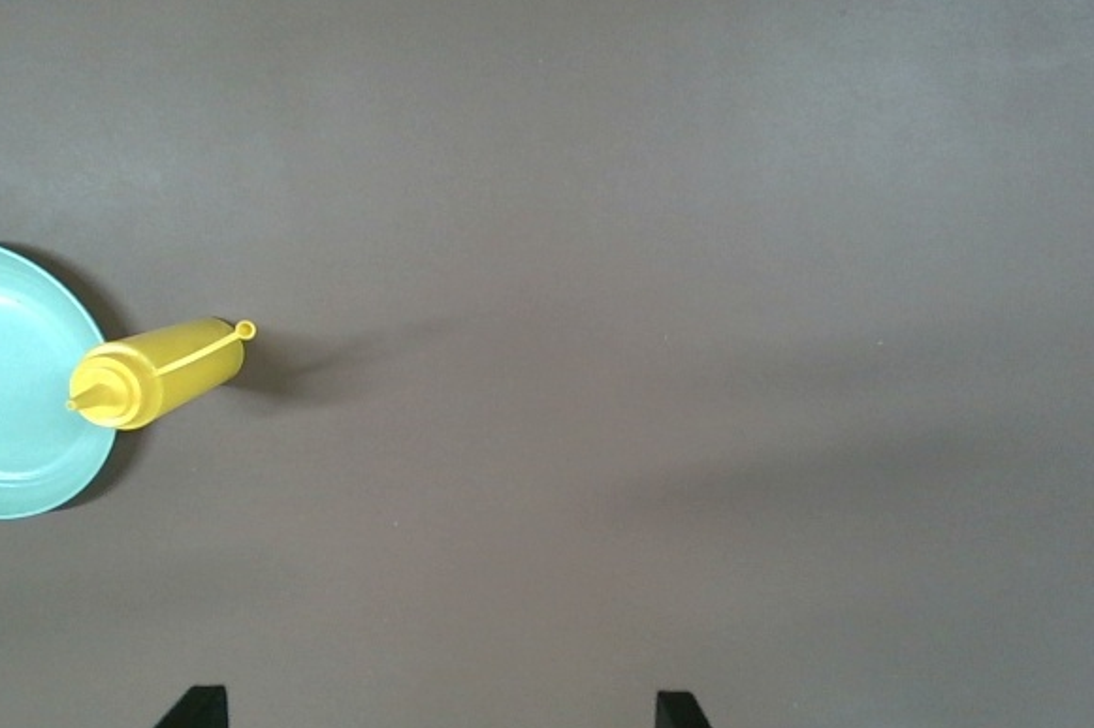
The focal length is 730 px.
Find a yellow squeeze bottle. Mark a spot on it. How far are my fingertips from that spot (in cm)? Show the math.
Where the fingertips would meet: at (448, 706), depth ≈ 16.4 cm
Yellow squeeze bottle: at (128, 380), depth ≈ 37.4 cm
Ahead = object depth − fingertip depth = 37.4 − 16.4 = 21.0 cm
Right of the fingertips ≈ -17.9 cm
Down from the fingertips ≈ -9.1 cm
Straight-line distance = √(ahead² + right² + down²) = √(21.0² + (-17.9)² + (-9.1)²) = 29.1 cm
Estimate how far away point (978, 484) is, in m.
0.55
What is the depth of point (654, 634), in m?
0.59
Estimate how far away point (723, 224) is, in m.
0.50
